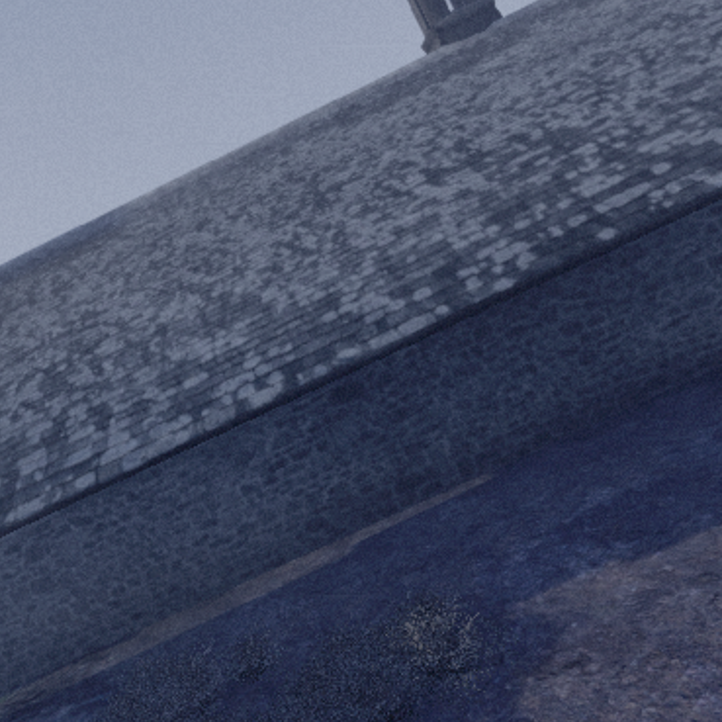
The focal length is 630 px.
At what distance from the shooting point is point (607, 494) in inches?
366

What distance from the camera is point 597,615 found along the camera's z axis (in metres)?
6.90

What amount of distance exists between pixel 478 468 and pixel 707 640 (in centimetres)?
603

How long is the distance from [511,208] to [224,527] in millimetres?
8356

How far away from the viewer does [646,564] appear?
7395 millimetres

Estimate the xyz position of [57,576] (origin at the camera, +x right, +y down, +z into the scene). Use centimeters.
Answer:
(-579, 409, 1145)

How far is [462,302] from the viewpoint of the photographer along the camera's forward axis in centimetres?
1162

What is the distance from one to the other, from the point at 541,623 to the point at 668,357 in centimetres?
674

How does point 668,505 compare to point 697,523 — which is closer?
point 697,523

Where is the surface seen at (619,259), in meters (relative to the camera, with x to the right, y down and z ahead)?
(4.53, -1.86, 11.86)

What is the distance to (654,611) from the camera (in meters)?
6.63

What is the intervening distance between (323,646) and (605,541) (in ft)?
11.9

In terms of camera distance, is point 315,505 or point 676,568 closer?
point 676,568

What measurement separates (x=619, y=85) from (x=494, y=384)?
785 cm

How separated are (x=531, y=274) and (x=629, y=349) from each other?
2.24 metres

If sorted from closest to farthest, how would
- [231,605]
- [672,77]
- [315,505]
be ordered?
[231,605] < [315,505] < [672,77]

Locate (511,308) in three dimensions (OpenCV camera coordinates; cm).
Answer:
(265, -98, 1177)

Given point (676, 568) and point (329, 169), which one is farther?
point (329, 169)

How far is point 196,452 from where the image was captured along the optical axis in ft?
37.7

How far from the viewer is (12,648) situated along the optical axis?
11.5 m

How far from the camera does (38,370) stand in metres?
13.6

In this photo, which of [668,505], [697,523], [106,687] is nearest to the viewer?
[697,523]

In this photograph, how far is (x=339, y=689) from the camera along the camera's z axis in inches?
264
